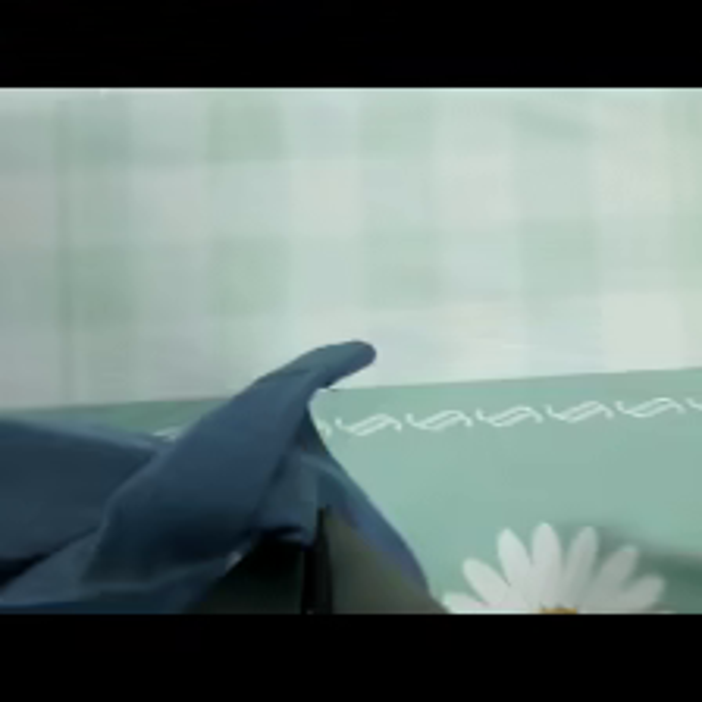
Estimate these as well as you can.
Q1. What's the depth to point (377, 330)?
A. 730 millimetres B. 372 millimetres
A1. B

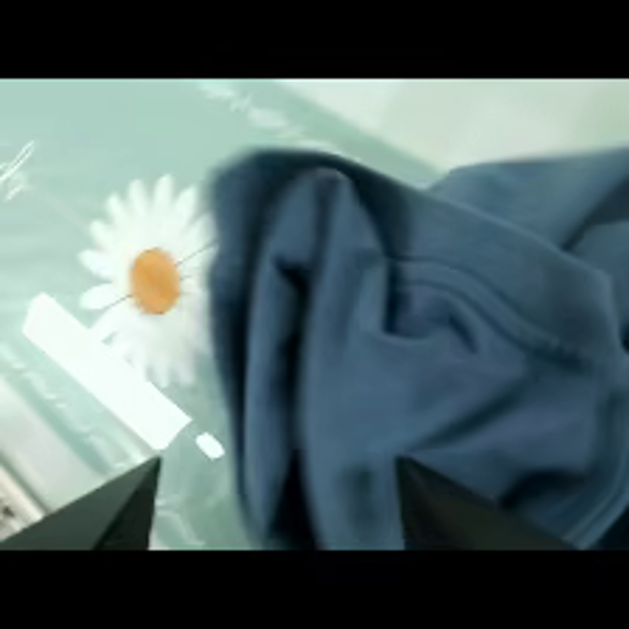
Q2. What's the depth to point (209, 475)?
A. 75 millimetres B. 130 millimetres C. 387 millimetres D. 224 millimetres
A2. C

